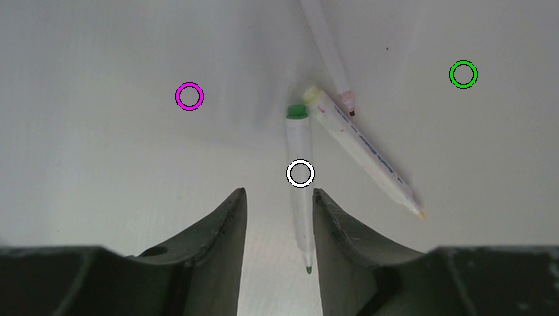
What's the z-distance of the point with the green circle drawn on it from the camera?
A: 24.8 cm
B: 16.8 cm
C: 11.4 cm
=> B
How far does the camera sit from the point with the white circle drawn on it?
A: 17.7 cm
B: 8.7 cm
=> A
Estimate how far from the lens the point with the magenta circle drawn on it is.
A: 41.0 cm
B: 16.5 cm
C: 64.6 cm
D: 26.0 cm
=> B
